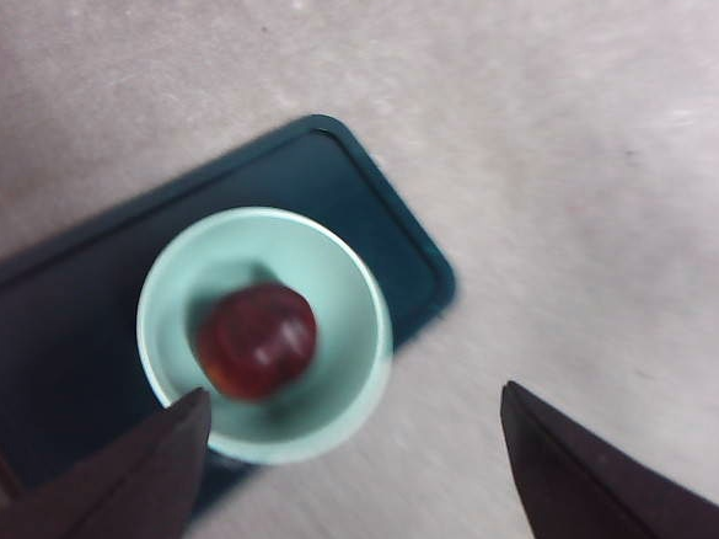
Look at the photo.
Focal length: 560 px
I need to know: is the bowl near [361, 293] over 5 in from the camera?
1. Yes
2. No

1

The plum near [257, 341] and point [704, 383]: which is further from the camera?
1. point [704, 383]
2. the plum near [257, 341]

1

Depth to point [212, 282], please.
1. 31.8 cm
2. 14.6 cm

1

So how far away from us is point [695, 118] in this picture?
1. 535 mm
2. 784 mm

1

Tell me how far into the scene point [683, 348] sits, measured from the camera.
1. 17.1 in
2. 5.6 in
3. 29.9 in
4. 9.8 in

1

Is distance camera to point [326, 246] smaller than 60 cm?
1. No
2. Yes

2

